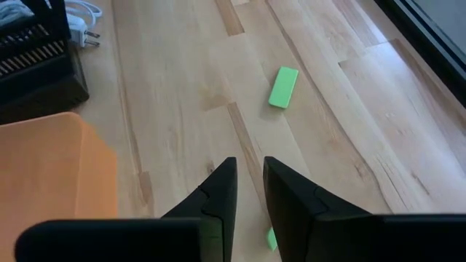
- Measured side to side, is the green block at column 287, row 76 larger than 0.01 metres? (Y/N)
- Y
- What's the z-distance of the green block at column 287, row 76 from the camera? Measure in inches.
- 10.6 inches
